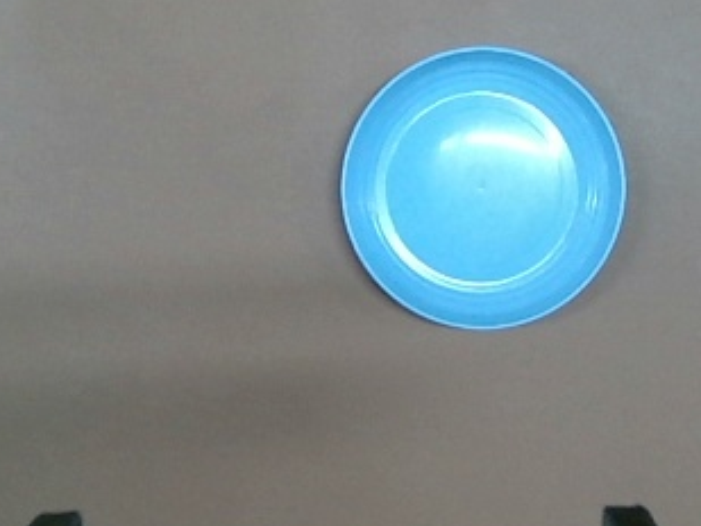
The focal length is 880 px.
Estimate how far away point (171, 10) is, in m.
0.636
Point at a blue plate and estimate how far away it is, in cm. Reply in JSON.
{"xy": [482, 187], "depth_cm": 63.1}
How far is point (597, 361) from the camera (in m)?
0.637
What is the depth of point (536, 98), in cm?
62.5
